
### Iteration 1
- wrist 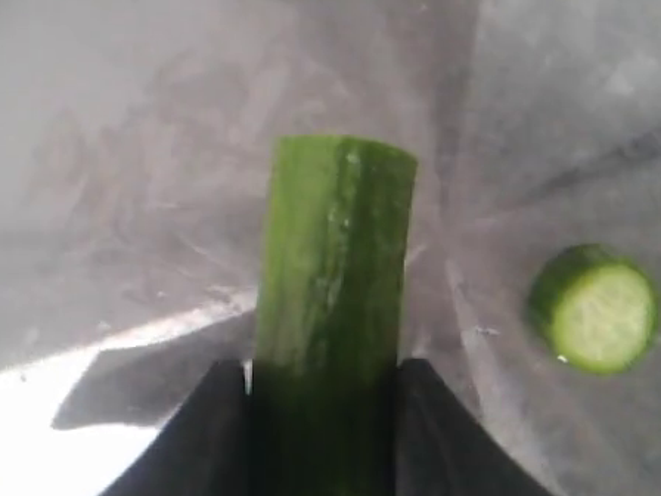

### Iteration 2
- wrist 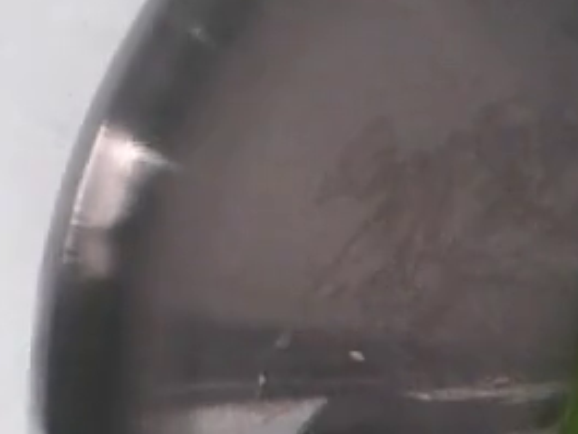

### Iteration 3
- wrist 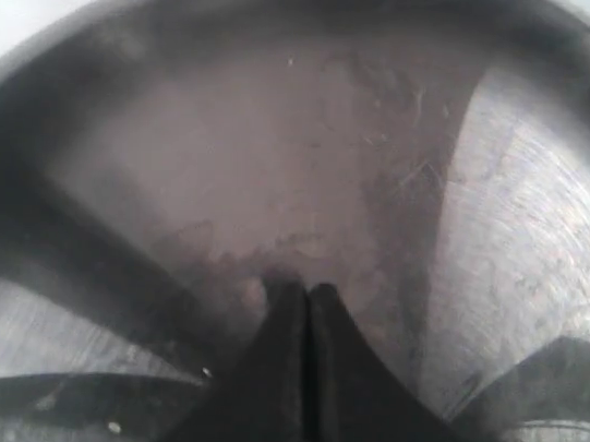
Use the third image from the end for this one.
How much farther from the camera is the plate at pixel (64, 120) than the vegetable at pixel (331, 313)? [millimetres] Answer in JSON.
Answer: {"answer_mm": 46}
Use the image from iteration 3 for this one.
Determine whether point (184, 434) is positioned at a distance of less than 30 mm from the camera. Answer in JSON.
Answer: {"answer": false}
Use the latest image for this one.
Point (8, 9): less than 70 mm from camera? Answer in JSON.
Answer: {"answer": false}
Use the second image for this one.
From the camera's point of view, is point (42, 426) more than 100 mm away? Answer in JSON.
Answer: {"answer": true}
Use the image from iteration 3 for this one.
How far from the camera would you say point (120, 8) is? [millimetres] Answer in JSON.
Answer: {"answer_mm": 117}
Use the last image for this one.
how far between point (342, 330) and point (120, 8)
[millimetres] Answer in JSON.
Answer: {"answer_mm": 84}
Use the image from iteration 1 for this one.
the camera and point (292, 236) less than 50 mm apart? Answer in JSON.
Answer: {"answer": false}
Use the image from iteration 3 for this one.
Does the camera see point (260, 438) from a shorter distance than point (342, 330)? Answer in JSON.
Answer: {"answer": true}
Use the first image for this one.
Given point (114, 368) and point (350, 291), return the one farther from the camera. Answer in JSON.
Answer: {"answer": "point (114, 368)"}
